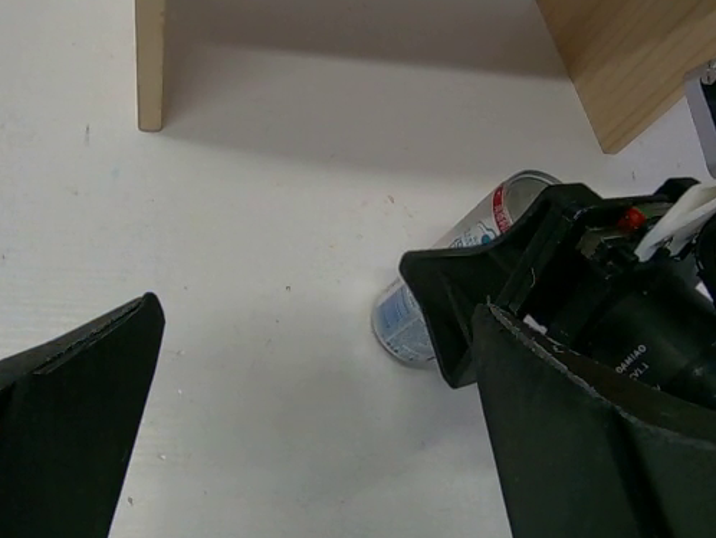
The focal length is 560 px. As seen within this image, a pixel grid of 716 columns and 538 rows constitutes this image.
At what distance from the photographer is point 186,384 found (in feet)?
0.994

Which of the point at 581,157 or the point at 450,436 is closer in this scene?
the point at 450,436

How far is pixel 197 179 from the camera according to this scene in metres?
0.357

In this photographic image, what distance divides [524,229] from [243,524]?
200 millimetres

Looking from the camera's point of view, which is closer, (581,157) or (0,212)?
(0,212)

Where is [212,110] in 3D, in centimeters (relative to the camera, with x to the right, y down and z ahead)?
(-10.1, -11.0, 38.3)

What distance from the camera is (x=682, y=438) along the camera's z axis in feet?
0.217

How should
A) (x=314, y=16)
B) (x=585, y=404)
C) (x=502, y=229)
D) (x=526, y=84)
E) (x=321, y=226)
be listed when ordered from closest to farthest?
(x=585, y=404) → (x=502, y=229) → (x=321, y=226) → (x=314, y=16) → (x=526, y=84)

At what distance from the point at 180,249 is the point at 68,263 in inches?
2.44

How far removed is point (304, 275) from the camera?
1.157 ft

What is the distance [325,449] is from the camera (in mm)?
313

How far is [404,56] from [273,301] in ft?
0.827

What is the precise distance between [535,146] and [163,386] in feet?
1.140

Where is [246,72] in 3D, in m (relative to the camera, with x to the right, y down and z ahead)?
(-0.082, -0.145, 0.406)

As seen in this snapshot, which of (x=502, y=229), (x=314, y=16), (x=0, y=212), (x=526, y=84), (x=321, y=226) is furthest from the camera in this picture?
(x=526, y=84)

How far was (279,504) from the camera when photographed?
0.963 ft

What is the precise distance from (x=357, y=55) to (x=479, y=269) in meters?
0.275

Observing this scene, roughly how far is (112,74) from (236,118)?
88 millimetres

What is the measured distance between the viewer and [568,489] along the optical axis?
91 millimetres

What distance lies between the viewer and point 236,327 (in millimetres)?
325

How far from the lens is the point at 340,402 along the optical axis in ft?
1.070

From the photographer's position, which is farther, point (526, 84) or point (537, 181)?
point (526, 84)

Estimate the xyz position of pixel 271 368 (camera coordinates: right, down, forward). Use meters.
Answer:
(-0.050, 0.057, 0.321)
